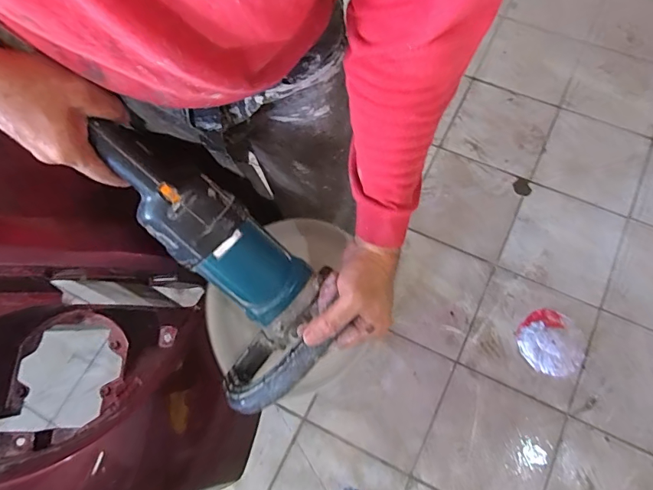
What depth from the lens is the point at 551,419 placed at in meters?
1.032

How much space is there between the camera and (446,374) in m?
1.099

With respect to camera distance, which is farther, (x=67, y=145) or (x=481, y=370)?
(x=481, y=370)

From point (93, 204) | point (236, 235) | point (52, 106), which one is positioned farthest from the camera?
point (93, 204)

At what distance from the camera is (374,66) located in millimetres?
365

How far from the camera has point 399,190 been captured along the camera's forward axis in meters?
0.414

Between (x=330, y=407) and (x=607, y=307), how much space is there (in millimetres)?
787

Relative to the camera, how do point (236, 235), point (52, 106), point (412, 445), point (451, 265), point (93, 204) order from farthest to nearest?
1. point (451, 265)
2. point (412, 445)
3. point (93, 204)
4. point (236, 235)
5. point (52, 106)

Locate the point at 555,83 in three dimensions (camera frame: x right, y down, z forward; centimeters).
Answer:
(75.1, -53.1, 135.0)

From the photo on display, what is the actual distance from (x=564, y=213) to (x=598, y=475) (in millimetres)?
677

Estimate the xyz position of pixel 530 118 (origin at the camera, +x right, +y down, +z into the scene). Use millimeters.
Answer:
(659, -410, 1339)

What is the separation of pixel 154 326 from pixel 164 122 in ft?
0.823

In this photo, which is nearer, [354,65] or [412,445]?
[354,65]

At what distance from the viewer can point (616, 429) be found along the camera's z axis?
100.2 cm

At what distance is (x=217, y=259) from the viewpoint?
453 millimetres

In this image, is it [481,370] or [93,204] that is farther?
[481,370]

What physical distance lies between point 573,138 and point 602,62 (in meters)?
0.313

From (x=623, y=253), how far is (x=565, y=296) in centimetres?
21.8

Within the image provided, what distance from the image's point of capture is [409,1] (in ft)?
1.007

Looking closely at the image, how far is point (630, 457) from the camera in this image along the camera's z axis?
0.977 m

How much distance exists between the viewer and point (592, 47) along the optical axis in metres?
1.373

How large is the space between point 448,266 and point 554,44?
2.907ft

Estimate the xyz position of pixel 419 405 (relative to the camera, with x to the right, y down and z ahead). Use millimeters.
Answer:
(238, 410, 1084)
